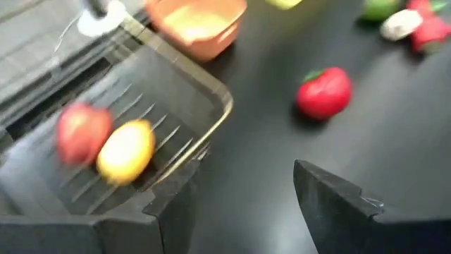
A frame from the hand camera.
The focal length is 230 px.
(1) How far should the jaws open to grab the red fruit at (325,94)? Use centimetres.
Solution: Approx. 7.4 centimetres.
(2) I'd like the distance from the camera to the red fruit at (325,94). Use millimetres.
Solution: Approx. 291 millimetres.
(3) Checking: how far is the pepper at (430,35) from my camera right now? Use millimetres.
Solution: Approx. 374 millimetres.
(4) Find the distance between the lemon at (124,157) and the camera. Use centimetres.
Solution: Approx. 26.3 centimetres.
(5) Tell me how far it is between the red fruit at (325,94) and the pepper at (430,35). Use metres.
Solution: Approx. 0.252 metres.
